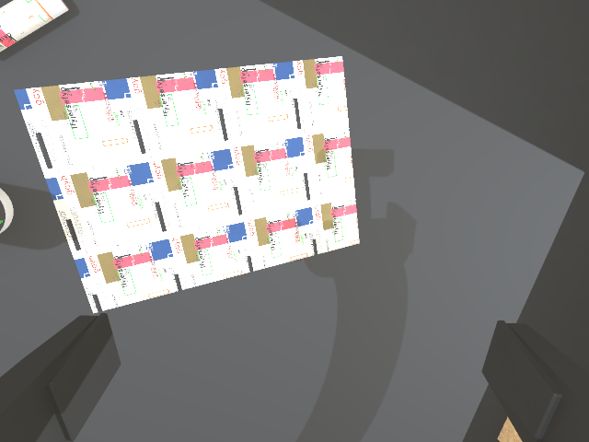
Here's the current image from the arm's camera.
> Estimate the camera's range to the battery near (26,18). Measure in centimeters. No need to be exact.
26 centimeters
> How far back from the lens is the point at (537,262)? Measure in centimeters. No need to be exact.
53 centimeters
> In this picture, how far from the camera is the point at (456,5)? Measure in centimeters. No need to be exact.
115 centimeters
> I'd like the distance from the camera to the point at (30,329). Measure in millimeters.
326 millimeters
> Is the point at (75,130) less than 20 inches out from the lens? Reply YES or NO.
YES
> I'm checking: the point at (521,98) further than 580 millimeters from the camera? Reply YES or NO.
YES
